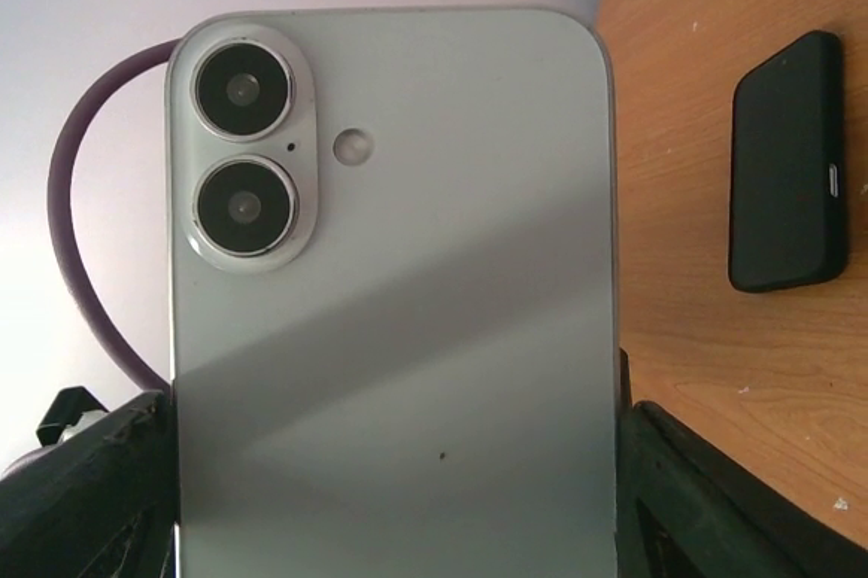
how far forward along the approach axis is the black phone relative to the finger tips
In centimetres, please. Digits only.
23.3
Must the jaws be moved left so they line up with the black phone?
no
